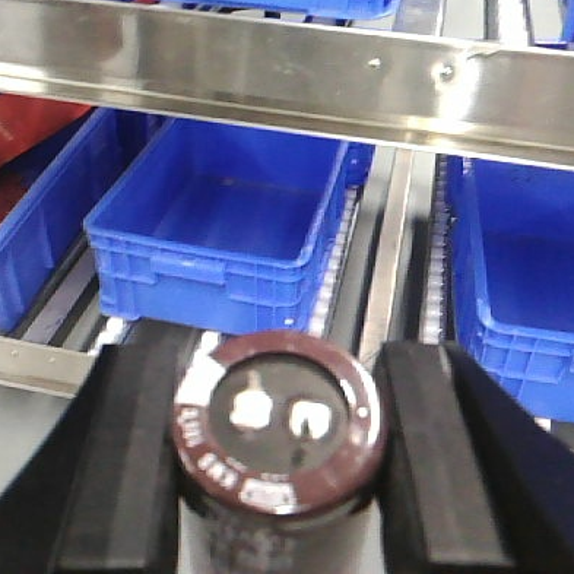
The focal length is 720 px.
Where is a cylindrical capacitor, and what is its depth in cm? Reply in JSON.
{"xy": [279, 421], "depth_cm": 9.8}
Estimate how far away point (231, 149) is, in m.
1.37
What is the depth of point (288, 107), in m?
0.63
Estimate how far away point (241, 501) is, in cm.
8.9
